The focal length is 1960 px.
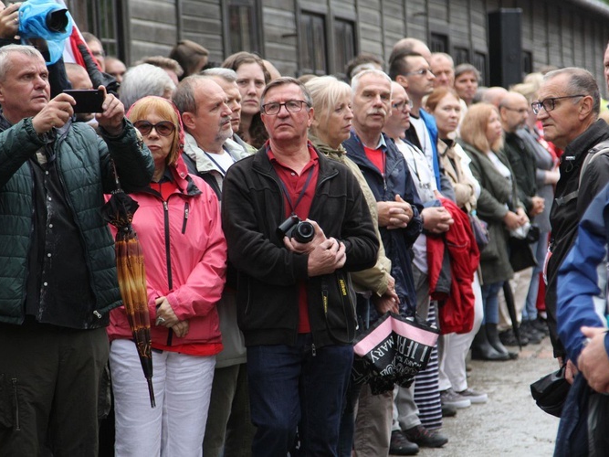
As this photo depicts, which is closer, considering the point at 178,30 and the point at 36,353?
the point at 36,353

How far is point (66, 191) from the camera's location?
834cm

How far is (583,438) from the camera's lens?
6659 mm

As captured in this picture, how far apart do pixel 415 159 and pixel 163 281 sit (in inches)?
176

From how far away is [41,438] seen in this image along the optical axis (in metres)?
8.30

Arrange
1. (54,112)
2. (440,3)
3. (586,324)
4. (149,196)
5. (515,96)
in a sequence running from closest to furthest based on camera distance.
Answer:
(586,324) < (54,112) < (149,196) < (515,96) < (440,3)

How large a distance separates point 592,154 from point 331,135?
2946 millimetres

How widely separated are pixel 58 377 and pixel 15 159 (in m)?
1.11

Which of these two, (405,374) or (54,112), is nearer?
(54,112)

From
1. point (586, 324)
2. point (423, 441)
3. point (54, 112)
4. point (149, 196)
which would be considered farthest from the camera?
point (423, 441)

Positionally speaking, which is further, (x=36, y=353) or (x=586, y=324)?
(x=36, y=353)

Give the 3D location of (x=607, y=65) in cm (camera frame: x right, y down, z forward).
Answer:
(171, -92, 1102)

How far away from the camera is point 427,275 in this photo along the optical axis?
527 inches

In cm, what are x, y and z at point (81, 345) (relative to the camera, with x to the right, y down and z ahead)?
(-95, 50, 835)

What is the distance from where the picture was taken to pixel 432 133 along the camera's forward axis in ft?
48.0

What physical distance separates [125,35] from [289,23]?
8.59 m

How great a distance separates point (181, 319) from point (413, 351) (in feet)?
6.23

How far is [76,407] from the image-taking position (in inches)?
331

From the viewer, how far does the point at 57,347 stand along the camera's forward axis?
8274 mm

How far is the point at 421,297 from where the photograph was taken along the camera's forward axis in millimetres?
13381

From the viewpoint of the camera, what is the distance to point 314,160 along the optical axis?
9852mm

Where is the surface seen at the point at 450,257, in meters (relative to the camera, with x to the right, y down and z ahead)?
(1.02, 0.20, 13.66)

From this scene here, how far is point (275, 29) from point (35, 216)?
20490mm
